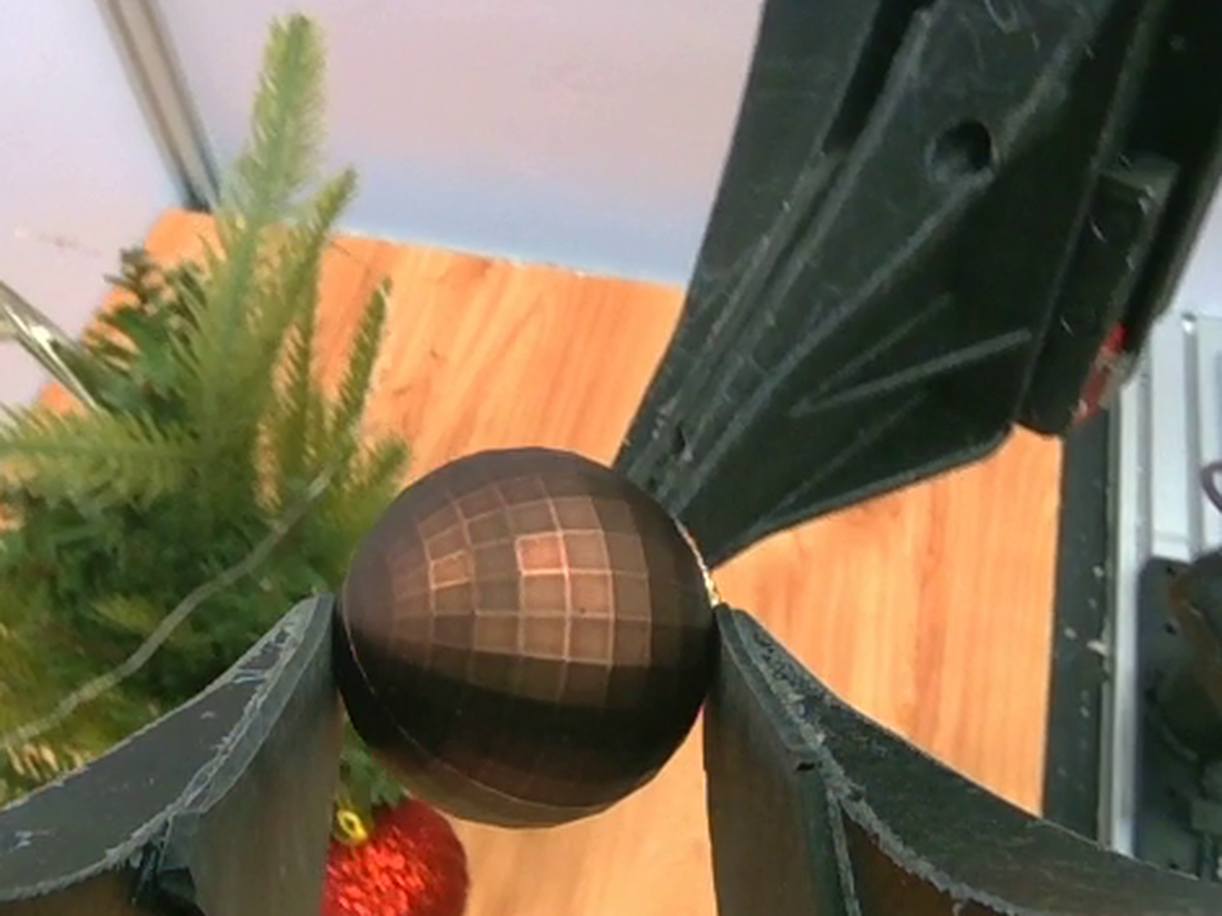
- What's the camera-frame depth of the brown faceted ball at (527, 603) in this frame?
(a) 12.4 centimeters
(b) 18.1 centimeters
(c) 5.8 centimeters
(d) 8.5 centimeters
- (a) 12.4 centimeters
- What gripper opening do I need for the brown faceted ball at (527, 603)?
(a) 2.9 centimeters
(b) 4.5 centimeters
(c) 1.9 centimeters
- (b) 4.5 centimeters
